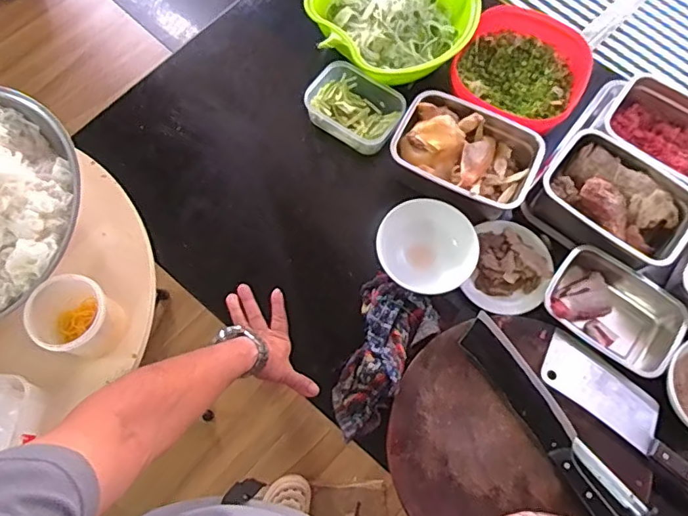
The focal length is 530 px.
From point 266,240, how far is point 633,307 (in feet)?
1.85

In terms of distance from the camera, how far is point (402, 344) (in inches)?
28.68

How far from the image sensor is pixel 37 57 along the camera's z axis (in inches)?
63.65

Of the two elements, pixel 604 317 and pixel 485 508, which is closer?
pixel 485 508

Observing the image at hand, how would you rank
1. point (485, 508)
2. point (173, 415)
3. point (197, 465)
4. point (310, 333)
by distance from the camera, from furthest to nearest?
point (197, 465)
point (310, 333)
point (485, 508)
point (173, 415)

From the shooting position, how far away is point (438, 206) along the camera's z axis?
0.77m

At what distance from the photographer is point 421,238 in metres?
0.77

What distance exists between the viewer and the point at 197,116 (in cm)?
88.3

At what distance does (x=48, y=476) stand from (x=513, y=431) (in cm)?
54.7

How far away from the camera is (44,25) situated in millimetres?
1654

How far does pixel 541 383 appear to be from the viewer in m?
0.71

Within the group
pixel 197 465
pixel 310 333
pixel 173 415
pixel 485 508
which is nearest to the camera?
pixel 173 415

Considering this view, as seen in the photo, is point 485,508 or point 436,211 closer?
point 485,508

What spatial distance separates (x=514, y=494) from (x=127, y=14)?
1.78m

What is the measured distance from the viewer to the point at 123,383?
1.581ft

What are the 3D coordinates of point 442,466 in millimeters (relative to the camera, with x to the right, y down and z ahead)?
(126, 267, 674)

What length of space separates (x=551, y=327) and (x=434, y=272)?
0.18 meters

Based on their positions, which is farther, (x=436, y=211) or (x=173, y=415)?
(x=436, y=211)

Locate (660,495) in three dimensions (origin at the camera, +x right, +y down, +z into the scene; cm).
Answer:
(43.8, 33.0, 73.0)

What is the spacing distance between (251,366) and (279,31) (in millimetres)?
614

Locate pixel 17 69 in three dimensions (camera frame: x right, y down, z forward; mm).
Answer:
(-971, -559, 1566)

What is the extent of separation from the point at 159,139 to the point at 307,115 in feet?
0.80

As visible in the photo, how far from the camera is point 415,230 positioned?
2.534 feet
